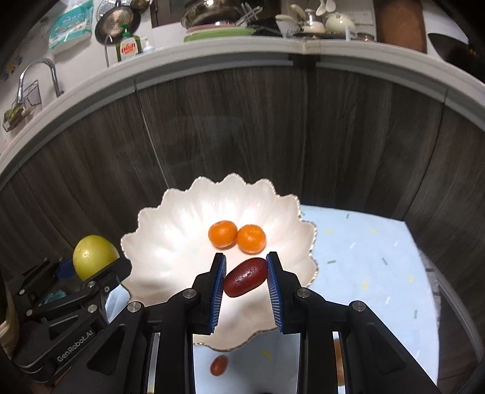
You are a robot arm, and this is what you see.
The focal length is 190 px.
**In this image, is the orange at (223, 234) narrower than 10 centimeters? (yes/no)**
yes

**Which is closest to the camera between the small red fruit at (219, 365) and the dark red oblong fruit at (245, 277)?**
The dark red oblong fruit, I think.

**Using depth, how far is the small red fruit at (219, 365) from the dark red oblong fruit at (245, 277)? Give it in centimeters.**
roughly 16.5 centimeters

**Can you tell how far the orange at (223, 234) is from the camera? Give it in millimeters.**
I'd estimate 279 millimeters.

